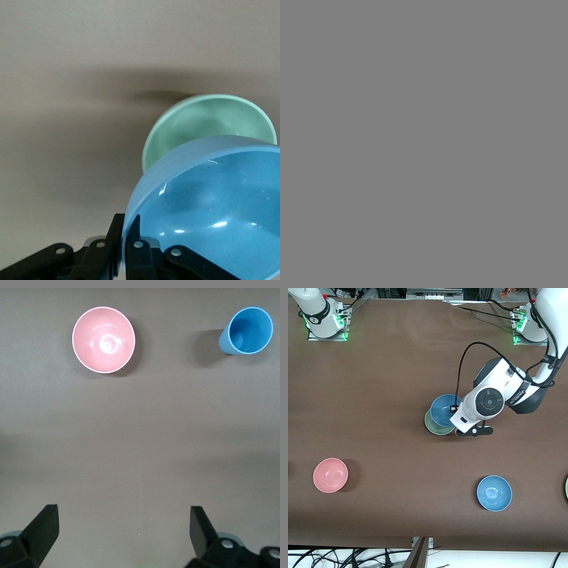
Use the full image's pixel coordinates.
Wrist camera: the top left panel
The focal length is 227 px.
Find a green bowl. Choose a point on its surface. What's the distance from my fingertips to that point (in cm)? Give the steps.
Where the fingertips would meet: pixel (125, 227), depth ≈ 16.4 cm
Green bowl: pixel (207, 125), depth ≈ 26.6 cm
Ahead = object depth − fingertip depth = 26.6 − 16.4 = 10.2 cm
Right of the fingertips ≈ 9.0 cm
Down from the fingertips ≈ -8.2 cm
Total distance = √(ahead² + right² + down²) = √(10.2² + 9.0² + (-8.2)²) = 15.9 cm
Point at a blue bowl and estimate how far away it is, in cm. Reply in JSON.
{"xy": [231, 210], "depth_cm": 17.4}
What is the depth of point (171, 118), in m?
0.259
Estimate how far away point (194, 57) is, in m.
0.239
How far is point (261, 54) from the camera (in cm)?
24.0
